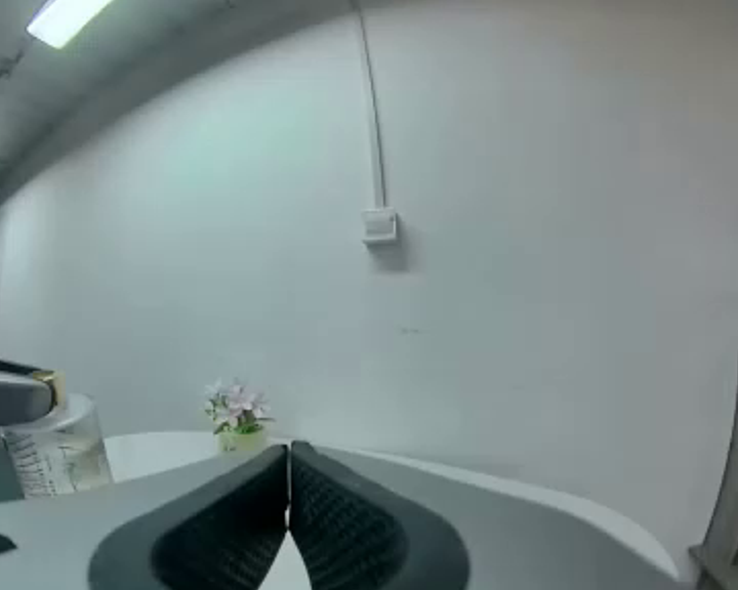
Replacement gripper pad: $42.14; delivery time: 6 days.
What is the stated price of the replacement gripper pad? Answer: $42.14
From where this photo was taken, how far away is the spot at [60, 451], in cm? Number only. Answer: 10.6
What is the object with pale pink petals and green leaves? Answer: It is a small flowering plant, possibly artificial, in a light green pot.
how far away is pixel [468, 44] from the camera in this shot
Answer in cm. Number only. Answer: 77.7
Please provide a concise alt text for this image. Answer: A wrist-camera view shows dark gripper fingers in front of a table set against a plain pale wall.
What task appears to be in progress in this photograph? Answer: A gripper appears to be handling a clear container at the left.
Pixel [19, 234] and the spot at [60, 451]: distance, in cm? Number only. Answer: 231.0
